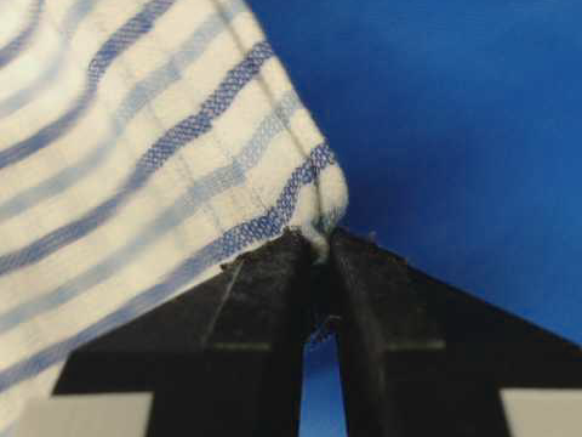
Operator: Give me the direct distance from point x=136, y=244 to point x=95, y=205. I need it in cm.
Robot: 1.4 cm.
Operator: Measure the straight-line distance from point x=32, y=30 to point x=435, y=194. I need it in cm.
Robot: 11.0 cm.
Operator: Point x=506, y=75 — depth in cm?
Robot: 21.3 cm.
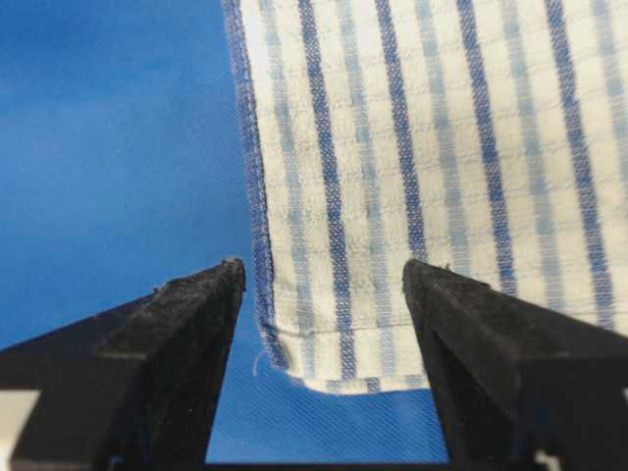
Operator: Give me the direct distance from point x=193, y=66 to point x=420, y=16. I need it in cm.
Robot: 8.1 cm.
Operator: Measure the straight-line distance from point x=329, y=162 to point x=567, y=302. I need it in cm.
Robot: 8.7 cm.
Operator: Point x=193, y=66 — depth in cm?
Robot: 22.9 cm.
